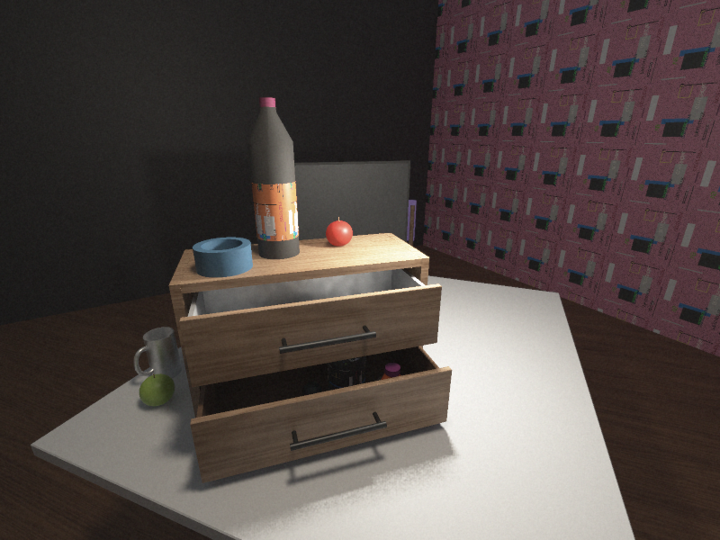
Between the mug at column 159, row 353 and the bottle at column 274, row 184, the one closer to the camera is the bottle.
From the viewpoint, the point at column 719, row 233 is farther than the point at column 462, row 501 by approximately 147.1 centimeters.
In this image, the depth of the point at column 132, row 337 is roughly 236.0 centimeters.
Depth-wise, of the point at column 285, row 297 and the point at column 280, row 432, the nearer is the point at column 280, row 432.
